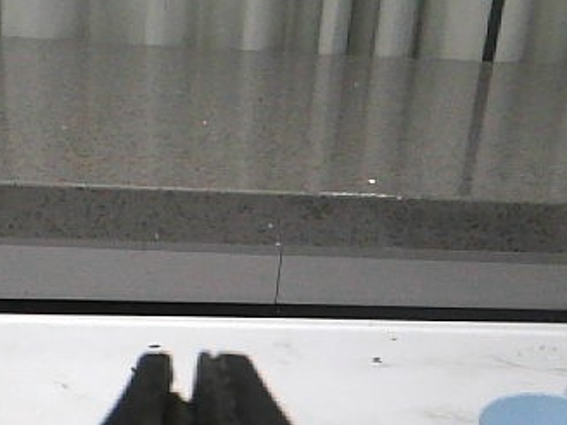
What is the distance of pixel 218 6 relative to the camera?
46.67 inches

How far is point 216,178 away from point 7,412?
0.715ft

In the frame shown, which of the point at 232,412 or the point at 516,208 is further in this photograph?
the point at 516,208

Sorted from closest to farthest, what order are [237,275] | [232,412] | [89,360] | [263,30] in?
[232,412] < [89,360] < [237,275] < [263,30]

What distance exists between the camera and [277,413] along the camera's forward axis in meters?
0.10

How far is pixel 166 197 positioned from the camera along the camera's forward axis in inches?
22.35

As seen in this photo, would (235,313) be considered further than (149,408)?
Yes

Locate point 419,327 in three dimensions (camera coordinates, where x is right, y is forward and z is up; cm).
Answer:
(9.6, 61.8, -8.2)

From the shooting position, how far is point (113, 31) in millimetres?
1168

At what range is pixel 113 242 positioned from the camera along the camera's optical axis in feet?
1.89

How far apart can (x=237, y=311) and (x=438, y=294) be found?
148 millimetres

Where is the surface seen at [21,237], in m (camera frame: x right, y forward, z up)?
(-0.178, 0.562, -0.017)

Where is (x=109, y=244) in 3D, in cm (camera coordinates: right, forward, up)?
(-12.0, 57.6, -2.2)

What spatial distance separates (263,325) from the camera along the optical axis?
0.60m

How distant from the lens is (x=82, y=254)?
1.887ft

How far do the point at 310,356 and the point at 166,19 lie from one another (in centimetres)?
70.9

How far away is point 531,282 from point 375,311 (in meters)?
0.12

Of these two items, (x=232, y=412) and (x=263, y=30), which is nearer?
(x=232, y=412)

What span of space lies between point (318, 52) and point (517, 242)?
64.5 centimetres

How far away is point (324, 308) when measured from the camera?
24.65 inches

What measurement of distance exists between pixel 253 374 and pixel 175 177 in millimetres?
486

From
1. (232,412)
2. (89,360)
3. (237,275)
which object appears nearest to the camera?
(232,412)

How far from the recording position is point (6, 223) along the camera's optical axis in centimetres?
55.6
